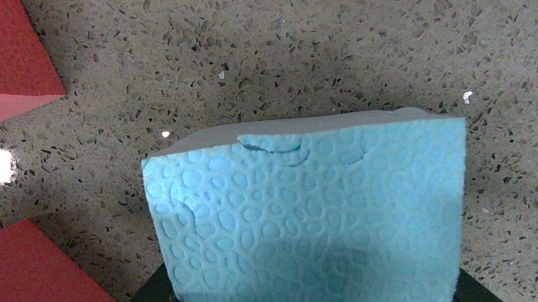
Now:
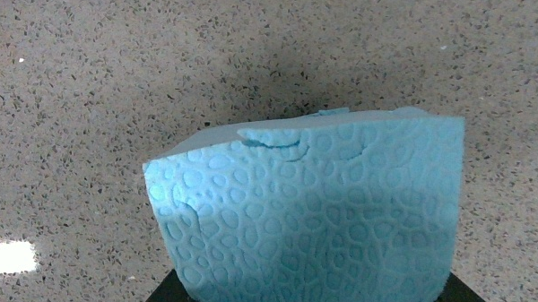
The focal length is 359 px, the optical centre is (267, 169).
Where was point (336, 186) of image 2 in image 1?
moved
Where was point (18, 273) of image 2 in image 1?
hidden
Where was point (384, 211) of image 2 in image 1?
moved
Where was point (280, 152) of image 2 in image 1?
moved
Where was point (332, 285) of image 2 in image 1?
moved
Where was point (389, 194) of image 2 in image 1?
moved
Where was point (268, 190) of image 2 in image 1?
moved
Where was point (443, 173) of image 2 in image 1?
moved
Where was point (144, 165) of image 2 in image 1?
moved
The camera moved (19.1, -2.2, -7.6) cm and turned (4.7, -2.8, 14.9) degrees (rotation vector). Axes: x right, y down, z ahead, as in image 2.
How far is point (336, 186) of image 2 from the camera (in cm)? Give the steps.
Same point in image 1: it moved, so can't triangulate
Depth by eye ≈ 6.6 cm
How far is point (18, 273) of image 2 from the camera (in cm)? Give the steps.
Same point in image 1: hidden, so can't triangulate
Depth by eye ≈ 20.3 cm
